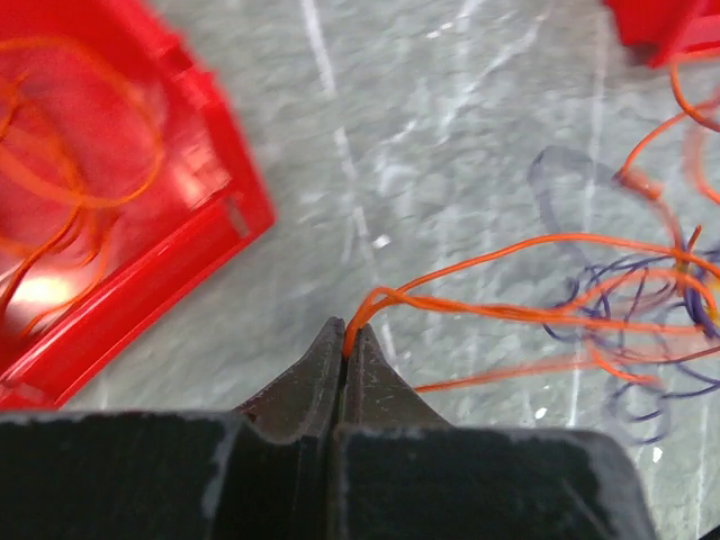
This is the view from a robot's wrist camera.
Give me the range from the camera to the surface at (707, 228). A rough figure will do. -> Roughly 35 centimeters.
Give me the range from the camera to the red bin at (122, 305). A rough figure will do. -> Roughly 17 centimeters.
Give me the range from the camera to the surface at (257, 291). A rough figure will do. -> Roughly 23 centimeters.
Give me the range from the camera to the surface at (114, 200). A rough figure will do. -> Roughly 21 centimeters.
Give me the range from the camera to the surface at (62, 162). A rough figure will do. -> Roughly 20 centimeters.
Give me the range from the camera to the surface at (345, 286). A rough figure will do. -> Roughly 24 centimeters.
